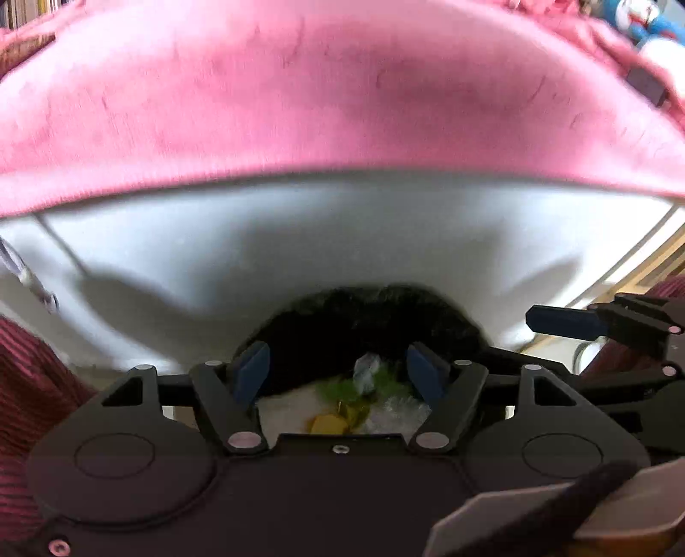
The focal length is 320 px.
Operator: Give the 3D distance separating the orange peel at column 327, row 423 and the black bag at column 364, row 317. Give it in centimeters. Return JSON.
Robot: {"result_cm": 14}
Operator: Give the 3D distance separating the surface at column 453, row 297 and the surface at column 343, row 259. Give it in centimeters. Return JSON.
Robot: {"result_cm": 19}
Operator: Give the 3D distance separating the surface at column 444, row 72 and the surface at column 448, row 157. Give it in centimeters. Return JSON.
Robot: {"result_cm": 5}
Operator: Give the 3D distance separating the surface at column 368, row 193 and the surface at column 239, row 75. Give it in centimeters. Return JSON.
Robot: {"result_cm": 15}
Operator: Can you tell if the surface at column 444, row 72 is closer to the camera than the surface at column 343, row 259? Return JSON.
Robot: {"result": true}
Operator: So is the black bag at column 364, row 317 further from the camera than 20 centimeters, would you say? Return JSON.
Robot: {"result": true}
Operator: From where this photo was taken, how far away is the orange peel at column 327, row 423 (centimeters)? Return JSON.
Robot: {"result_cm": 36}
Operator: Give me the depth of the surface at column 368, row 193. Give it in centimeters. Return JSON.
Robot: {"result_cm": 26}
